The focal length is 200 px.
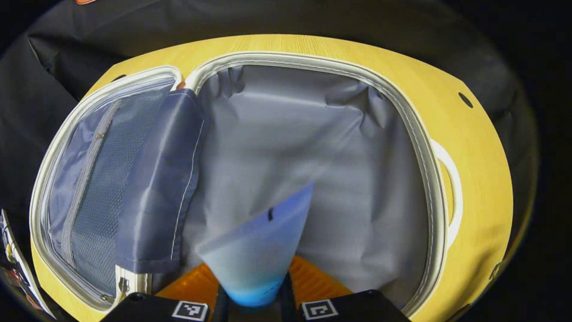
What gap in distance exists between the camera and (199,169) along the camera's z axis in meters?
0.151

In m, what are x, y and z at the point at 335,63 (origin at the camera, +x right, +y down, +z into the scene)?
(0.054, -0.113, 0.167)

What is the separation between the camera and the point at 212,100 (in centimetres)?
17.3

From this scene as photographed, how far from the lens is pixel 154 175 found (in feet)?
0.331

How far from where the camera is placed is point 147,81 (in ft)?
0.523

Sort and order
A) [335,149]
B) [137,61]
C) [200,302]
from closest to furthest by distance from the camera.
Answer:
[200,302] < [335,149] < [137,61]

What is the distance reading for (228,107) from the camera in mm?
190

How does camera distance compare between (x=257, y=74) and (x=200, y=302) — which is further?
(x=257, y=74)

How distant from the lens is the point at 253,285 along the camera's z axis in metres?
0.078

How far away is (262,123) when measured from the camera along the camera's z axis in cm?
18.6

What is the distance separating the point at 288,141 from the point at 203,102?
90 mm

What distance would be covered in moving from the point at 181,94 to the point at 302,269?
0.584 feet

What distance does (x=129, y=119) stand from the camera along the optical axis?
0.147 metres

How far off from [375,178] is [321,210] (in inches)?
2.41

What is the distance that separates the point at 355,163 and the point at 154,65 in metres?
0.408

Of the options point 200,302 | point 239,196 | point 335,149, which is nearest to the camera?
point 200,302

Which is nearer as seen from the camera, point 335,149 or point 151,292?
point 151,292

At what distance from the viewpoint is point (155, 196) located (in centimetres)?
9.7

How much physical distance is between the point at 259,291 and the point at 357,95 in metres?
0.214

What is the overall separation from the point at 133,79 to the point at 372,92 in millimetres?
272

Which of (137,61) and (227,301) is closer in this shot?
(227,301)

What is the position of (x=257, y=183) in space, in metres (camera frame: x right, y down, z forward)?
(-0.024, 0.021, 0.157)

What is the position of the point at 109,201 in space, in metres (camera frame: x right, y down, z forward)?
(-0.149, 0.037, 0.106)
